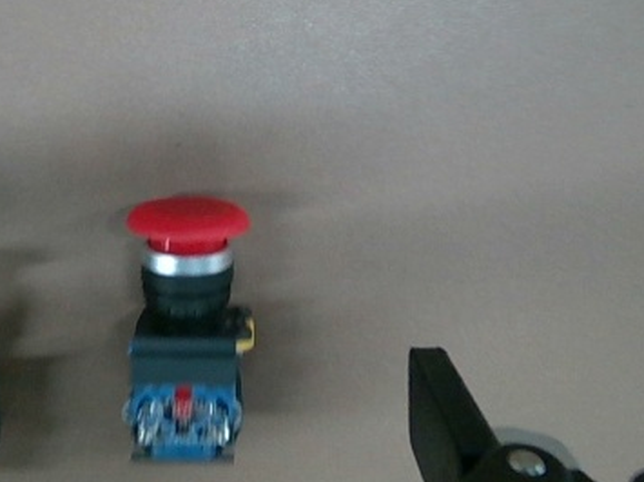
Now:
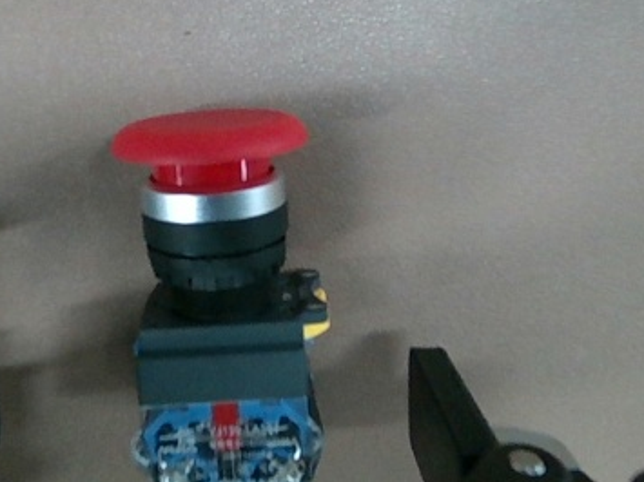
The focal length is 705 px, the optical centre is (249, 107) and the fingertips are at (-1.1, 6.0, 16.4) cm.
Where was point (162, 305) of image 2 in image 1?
[148, 323]
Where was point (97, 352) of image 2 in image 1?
[100, 349]
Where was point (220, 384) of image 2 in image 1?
[181, 375]
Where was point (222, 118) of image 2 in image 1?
[195, 208]
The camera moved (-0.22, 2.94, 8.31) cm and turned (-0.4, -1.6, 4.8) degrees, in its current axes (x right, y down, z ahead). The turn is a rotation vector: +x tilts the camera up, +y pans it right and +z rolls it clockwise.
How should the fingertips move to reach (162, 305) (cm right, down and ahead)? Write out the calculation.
Match in image 1: (148, 323)
Lens distortion: small
With the camera's turn undone = (148, 323) rotated by (0.4, 1.6, -4.8) degrees = (186, 324)
Parallax in x = 186 - 162 = 24 px
Pixels from centre = 186 - 249 = -63 px
Depth = (focal length · move right - pixels from centre · move ahead) / parallax = (705 · (-0.22) - (-63) · 8.31) / 24 = (-155.1 - (-523.53)) / 24 = 368.43 / 24 = 15.4 cm
Right of the camera = (x - centre x) · depth / focal length = (162 - 249) · 15.4 / 705 = -1.9 cm
Down from the camera = (y - centre y) · depth / focal length = (305 - 107) · 15.4 / 705 = 4.3 cm
From the fingertips = (right, down, depth) - fingertips = (-1.9, 4.3, 15.4) - (-1.1, 6.0, 16.4) = (-0.8, -1.7, -1.0) cm
Between the fingers? maybe
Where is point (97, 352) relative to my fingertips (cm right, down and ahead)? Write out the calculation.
Match in image 1: (100, 349)
Lens distortion: small
With the camera's turn undone = (100, 349) rotated by (0.4, 1.6, -4.8) degrees = (141, 353)
Parallax in x = 141 - 97 = 44 px
Pixels from centre = 141 - 249 = -108 px
Depth = (focal length · move right - pixels from centre · move ahead) / parallax = (705 · (-0.22) - (-108) · 8.31) / 44 = (-155.1 - (-897.48)) / 44 = 742.38 / 44 = 16.9 cm
Right of the camera = (x - centre x) · depth / focal length = (97 - 249) · 16.9 / 705 = -3.6 cm
Down from the camera = (y - centre y) · depth / focal length = (352 - 107) · 16.9 / 705 = 5.9 cm
From the fingertips = (right, down, depth) - fingertips = (-3.6, 5.9, 16.9) - (-1.1, 6.0, 16.4) = (-2.5, -0.1, 0.5) cm
Between the fingers? maybe
